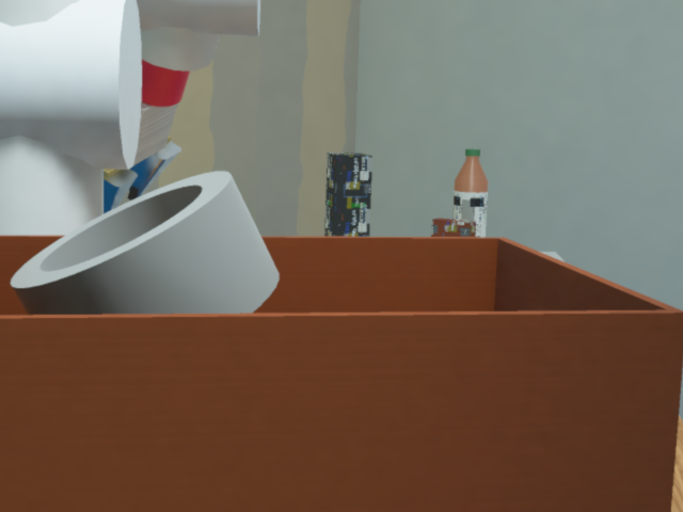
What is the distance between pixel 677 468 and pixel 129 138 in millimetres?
358

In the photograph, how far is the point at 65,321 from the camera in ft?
1.296

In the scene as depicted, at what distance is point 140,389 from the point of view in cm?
40.4

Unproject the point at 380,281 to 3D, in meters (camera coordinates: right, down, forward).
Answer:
(0.020, 0.013, 0.620)

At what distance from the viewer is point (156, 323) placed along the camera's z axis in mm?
401

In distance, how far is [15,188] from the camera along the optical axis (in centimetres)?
64.4

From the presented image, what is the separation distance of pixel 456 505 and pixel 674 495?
0.212 m

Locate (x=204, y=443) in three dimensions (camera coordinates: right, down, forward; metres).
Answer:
(-0.048, 0.066, 0.412)

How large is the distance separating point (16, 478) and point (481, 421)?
16.7 cm

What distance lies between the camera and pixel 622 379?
441mm

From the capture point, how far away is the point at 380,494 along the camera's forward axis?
0.428 meters

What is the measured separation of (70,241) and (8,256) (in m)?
0.073

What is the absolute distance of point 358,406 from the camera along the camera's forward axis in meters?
0.421

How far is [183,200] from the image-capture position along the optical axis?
1.715 ft

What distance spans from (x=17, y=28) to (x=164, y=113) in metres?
0.369

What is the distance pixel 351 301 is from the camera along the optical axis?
0.618 m

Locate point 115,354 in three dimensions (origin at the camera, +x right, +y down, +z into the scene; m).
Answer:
(-0.077, 0.034, 0.400)

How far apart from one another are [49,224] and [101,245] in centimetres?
13.4
